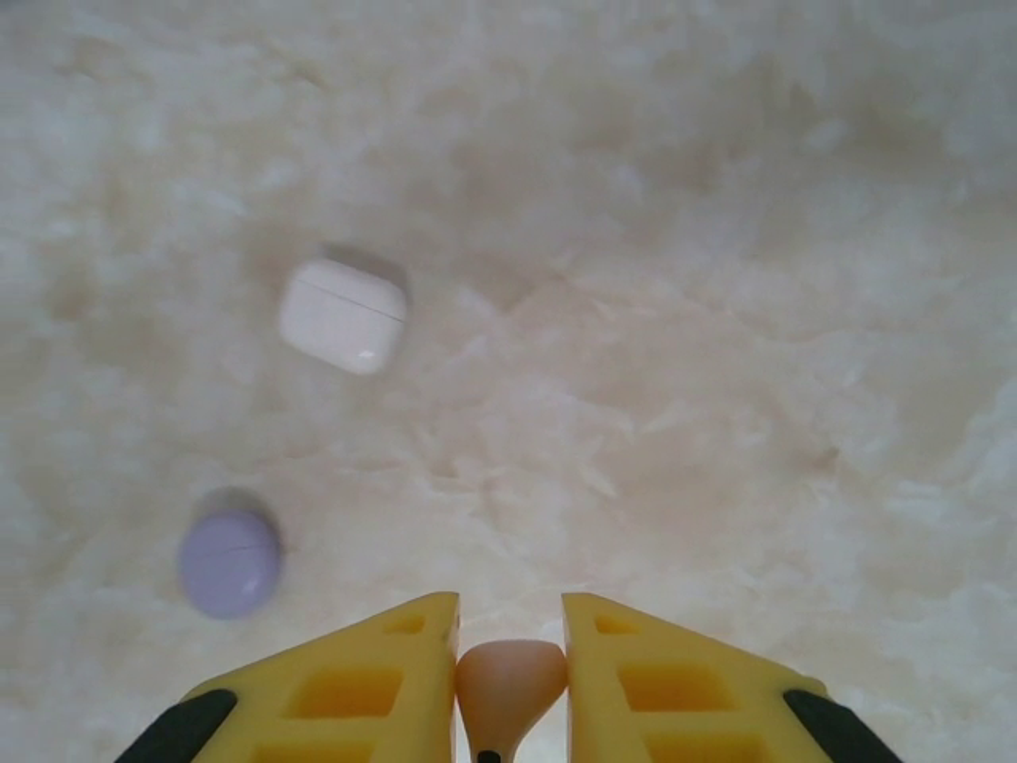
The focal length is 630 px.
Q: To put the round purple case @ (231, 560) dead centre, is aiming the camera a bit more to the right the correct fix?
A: no
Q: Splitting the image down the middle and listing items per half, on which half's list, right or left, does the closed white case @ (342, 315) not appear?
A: right
